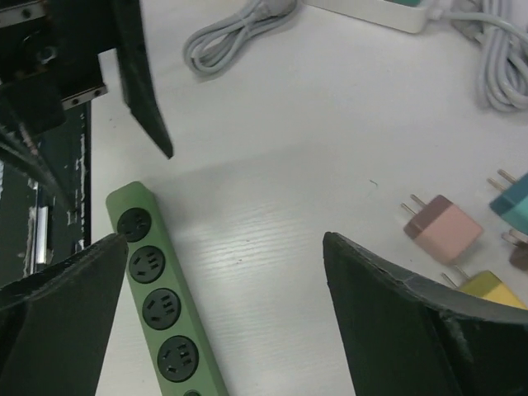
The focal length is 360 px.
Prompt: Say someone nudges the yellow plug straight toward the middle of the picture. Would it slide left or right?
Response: left

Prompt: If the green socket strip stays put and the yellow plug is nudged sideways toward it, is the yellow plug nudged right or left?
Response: left

